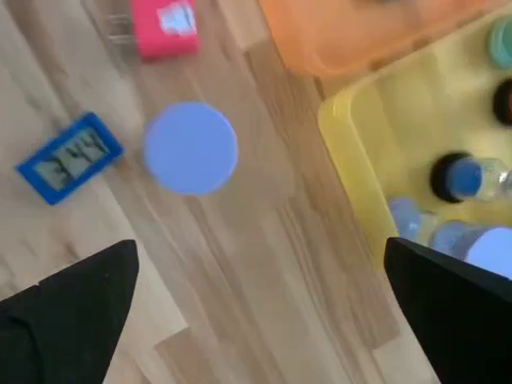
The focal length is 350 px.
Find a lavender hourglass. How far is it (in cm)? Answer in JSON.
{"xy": [192, 147], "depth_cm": 16.1}
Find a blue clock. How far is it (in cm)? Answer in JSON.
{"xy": [70, 156], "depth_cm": 23.3}
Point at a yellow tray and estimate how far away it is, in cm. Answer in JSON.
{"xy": [357, 160], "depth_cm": 22.9}
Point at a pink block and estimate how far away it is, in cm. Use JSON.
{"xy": [163, 25], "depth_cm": 21.3}
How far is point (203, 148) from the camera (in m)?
0.16
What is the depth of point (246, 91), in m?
0.26
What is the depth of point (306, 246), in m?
0.29
